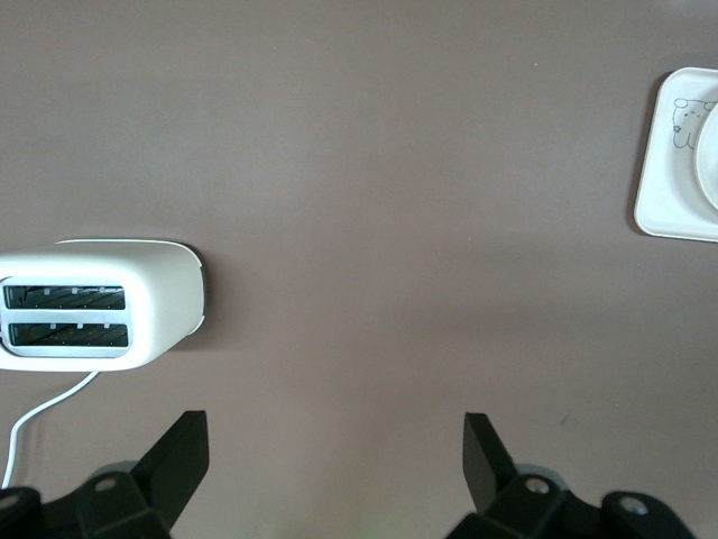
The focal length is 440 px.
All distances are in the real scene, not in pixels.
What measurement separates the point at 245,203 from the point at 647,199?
1.818 feet

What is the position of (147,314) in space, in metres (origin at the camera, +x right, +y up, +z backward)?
(-0.229, -0.043, -0.462)

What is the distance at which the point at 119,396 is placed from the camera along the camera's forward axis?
0.642m

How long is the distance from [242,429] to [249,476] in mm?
79

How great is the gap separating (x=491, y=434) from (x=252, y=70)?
57.0 centimetres

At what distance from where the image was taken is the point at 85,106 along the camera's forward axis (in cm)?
57.5

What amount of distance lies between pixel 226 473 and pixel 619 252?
668mm

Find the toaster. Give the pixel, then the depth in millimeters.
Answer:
[99,305], 484 millimeters

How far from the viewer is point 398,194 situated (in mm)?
597

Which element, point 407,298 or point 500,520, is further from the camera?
point 407,298

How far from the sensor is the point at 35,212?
597 mm

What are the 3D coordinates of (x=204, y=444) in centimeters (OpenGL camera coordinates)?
(-5.6, -6.1, -15.5)

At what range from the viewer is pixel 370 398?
0.646 metres

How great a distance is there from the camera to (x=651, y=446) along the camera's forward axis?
662mm

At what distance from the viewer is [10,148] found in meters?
0.583

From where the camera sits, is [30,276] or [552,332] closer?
[30,276]

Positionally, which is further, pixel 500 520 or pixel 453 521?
pixel 453 521

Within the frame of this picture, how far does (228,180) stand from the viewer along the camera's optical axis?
0.592 m
